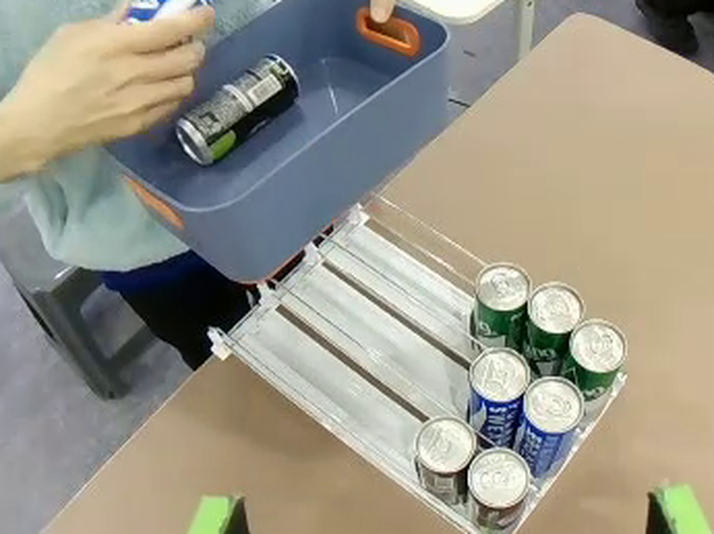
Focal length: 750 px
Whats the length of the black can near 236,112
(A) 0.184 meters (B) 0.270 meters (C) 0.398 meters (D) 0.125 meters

(D) 0.125 meters

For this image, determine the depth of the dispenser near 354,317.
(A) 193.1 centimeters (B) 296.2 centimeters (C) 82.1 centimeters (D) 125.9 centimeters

(C) 82.1 centimeters

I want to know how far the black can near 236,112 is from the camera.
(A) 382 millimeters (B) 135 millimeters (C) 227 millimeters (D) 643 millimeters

(D) 643 millimeters

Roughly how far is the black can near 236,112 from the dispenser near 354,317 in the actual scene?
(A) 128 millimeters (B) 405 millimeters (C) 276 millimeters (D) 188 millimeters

(C) 276 millimeters

